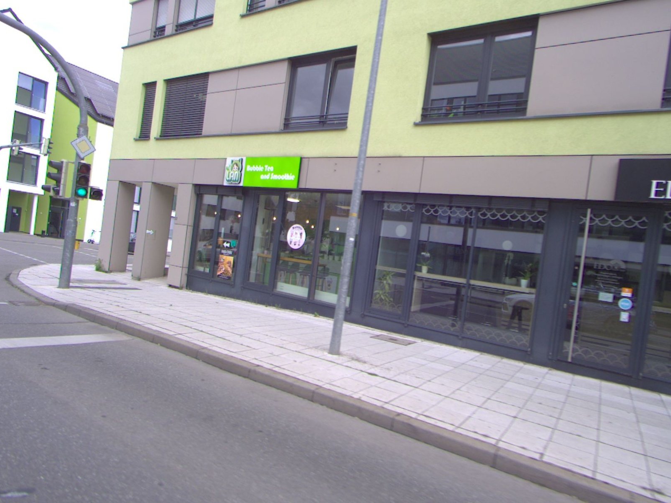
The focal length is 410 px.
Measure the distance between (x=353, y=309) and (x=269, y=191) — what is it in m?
4.03

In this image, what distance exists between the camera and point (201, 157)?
42.0 feet

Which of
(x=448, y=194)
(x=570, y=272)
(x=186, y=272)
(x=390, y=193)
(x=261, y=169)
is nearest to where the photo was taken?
(x=570, y=272)

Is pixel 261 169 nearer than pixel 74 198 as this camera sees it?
Yes

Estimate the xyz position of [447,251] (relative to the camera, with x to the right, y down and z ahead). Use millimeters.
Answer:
(3710, -9, 13507)

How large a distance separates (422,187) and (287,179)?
371 centimetres

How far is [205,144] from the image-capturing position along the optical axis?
12.8 m

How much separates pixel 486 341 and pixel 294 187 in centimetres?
578

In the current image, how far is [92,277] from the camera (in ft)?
44.0

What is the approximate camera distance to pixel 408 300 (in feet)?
29.0

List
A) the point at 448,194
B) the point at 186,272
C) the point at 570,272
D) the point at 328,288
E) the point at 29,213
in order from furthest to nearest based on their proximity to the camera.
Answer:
the point at 29,213
the point at 186,272
the point at 328,288
the point at 448,194
the point at 570,272

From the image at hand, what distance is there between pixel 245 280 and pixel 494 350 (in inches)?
272

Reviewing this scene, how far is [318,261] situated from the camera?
10.4 metres

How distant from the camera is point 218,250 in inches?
493

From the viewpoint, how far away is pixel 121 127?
15.5m

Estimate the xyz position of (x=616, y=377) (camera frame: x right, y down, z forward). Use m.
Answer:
(4.68, 2.02, 6.61)

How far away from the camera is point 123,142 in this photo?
1538cm

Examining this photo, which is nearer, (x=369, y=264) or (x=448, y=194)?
(x=448, y=194)

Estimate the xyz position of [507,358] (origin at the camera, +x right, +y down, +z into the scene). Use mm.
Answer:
(3254, 1943, 7604)

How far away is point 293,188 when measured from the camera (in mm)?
10531

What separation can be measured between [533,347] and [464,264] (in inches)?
235

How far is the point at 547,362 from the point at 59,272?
14.0 meters

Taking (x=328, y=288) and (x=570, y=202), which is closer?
(x=570, y=202)
